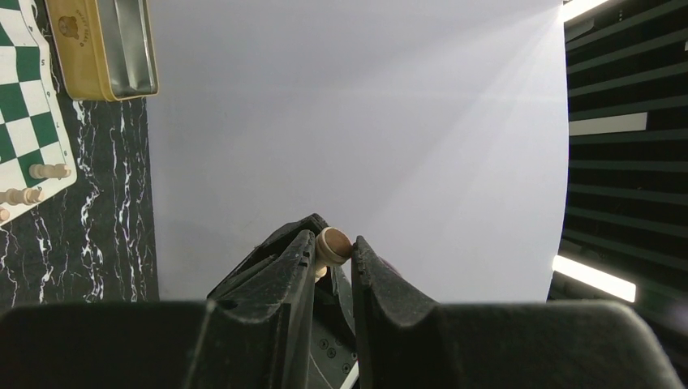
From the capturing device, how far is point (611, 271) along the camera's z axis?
183.6 centimetres

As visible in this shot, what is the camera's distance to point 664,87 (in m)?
1.693

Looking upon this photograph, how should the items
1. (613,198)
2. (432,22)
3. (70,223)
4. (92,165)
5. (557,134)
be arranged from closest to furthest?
(70,223) < (92,165) < (432,22) < (557,134) < (613,198)

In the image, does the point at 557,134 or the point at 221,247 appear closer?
the point at 221,247

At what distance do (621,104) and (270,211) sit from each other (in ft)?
6.579

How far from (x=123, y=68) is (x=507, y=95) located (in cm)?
82.2

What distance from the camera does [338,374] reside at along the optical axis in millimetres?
219

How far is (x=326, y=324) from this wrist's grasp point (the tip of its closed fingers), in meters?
0.102

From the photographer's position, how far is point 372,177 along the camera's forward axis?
832mm

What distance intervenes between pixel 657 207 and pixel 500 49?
1536 mm

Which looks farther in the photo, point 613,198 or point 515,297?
point 613,198

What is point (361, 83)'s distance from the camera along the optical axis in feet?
2.634

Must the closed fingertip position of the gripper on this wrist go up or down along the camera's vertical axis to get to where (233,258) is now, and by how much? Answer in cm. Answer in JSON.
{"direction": "down", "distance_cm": 12.2}

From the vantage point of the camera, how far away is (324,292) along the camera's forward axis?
202 millimetres

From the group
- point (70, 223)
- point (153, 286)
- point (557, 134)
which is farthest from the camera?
point (557, 134)

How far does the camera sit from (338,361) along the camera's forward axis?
0.223 m

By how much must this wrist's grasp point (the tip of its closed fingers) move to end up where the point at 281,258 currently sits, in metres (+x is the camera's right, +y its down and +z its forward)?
(-0.015, 0.001, -0.041)

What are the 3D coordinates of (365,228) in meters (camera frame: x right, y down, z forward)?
(0.067, 0.073, 0.844)

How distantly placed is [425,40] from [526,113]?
0.310 m

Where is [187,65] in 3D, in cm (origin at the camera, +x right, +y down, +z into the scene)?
(-32.1, -28.5, 74.8)

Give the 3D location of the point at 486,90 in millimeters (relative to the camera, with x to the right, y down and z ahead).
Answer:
(358, -259, 842)

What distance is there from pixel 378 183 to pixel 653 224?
1.710 meters

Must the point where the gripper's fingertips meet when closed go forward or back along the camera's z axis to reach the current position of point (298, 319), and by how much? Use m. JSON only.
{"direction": "back", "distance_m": 0.082}

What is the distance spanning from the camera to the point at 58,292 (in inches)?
17.12

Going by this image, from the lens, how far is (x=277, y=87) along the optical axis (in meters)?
0.779

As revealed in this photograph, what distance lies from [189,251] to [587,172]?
1.966 metres
